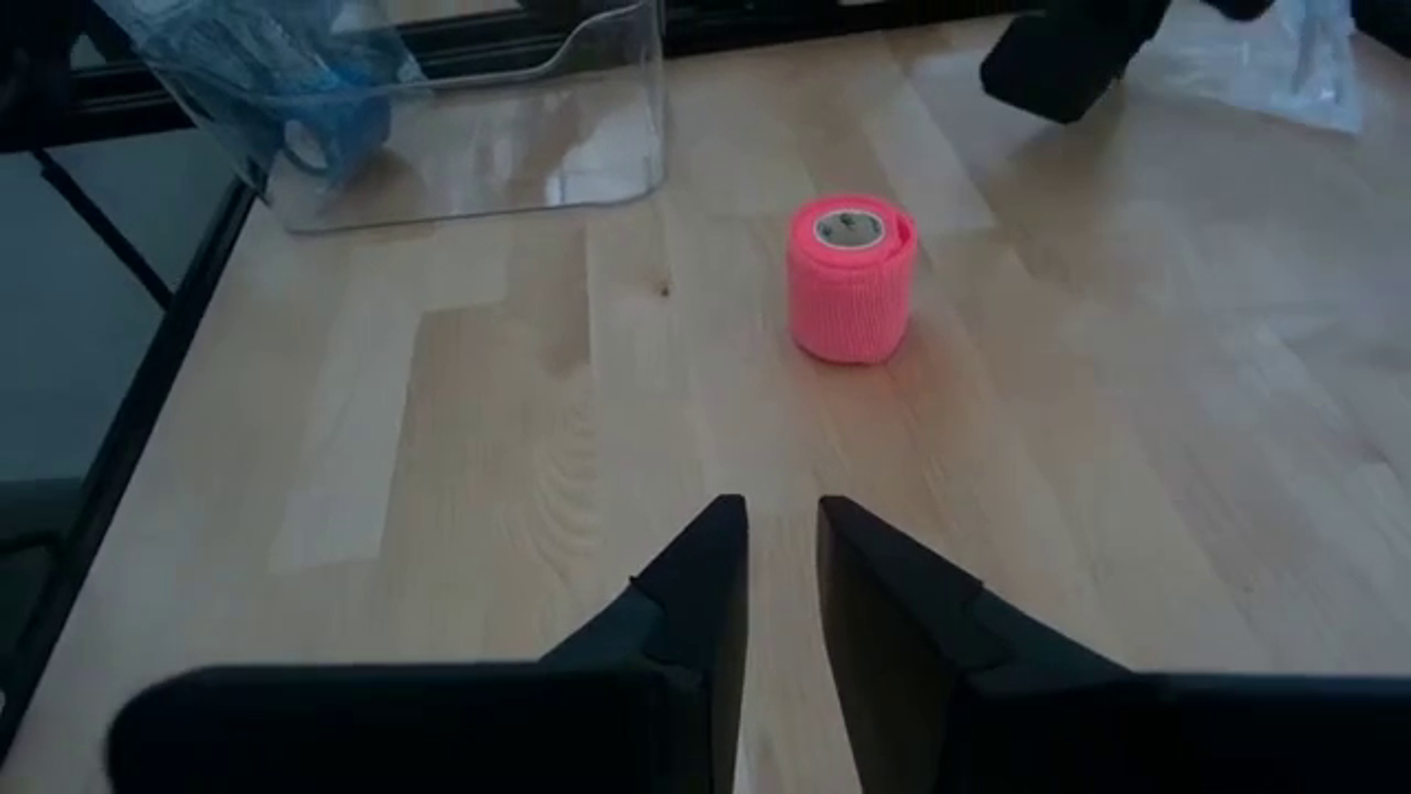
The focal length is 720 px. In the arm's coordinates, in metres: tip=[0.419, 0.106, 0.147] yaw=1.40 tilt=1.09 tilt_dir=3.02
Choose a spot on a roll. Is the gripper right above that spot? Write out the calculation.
Roll: pixel (849, 230)
Spot straight below the gripper: (789, 783)
Offset right in the picture ≈ 0.039 m
Offset up in the picture ≈ 0.193 m
Picture right, in the arm's axes = (cos(yaw), sin(yaw)) = (cos(1.40), sin(1.40)) = (0.170, 0.985)
Picture up, in the arm's axes = (-sin(yaw), cos(yaw)) = (-0.985, 0.170)
Move = offset right * picture right + offset up * picture up = 0.039 * (0.170, 0.985) + 0.193 * (-0.985, 0.170) = (-0.183, 0.071) m
Target = tip + move = (0.419, 0.106) + (-0.183, 0.071) = (0.236, 0.177) m
Length of the move = sqrt((-0.183)^2 + 0.071^2) = 0.196 m
Lined up (within 0.02 m)? 0.196 >= 0.02, so no
